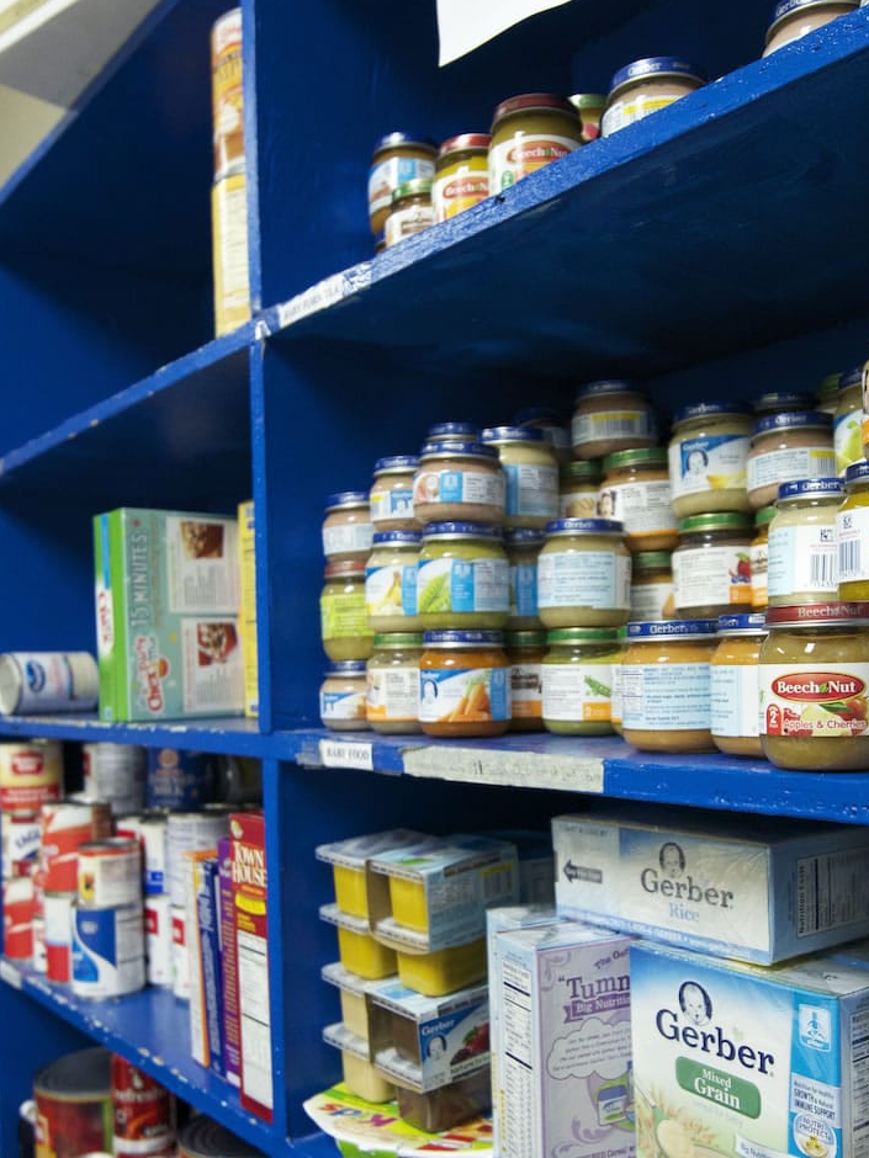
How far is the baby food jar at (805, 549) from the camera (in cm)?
77.6
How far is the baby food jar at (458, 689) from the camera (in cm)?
102.9
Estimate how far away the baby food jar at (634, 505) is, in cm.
104.7
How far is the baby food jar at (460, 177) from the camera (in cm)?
100.8
